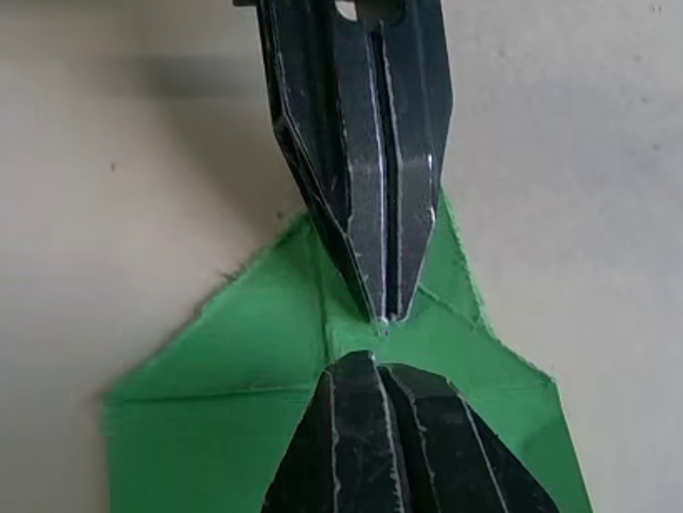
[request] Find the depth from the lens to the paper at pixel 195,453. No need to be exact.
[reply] Maybe 11 cm.
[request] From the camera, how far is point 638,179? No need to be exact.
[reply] The depth is 16 cm.
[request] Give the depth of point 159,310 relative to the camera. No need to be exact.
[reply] It's about 12 cm away.
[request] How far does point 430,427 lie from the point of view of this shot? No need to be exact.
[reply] That's 7 cm.
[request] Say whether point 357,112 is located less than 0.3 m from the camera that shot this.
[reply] yes
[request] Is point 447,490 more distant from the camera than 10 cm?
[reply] no
